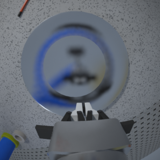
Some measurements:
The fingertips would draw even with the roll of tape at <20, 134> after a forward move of 5 cm.
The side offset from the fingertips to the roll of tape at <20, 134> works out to 21 cm to the left.
